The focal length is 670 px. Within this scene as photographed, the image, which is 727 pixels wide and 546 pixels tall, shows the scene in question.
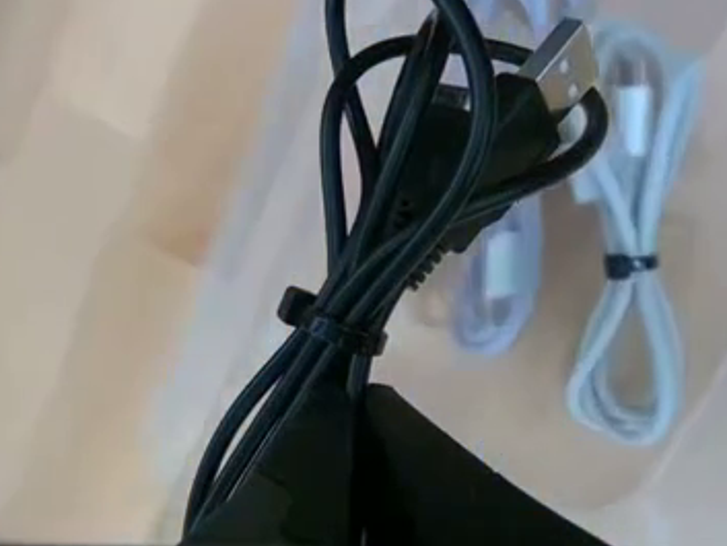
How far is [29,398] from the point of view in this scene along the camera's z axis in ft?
0.845

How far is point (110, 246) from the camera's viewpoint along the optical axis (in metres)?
0.244

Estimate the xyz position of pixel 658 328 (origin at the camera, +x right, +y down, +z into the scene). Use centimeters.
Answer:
(8.4, 1.6, 20.2)

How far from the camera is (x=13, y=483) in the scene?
0.263 metres

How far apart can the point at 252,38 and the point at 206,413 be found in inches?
5.27

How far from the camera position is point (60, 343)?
252 mm

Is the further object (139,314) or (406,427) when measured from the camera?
(139,314)

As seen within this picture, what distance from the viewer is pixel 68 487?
0.257 m

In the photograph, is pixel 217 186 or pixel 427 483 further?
pixel 217 186

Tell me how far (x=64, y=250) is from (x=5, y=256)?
2.9cm

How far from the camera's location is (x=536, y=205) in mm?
210

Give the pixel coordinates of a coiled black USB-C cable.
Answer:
(421, 153)

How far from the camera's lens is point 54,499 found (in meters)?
0.259

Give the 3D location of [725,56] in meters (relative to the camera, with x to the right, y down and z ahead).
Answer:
(0.098, -0.059, 0.196)

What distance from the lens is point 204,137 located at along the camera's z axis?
0.232 m

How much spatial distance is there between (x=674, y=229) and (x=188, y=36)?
0.169 m

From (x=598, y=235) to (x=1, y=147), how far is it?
22.0cm

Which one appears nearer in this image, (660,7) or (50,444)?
(660,7)
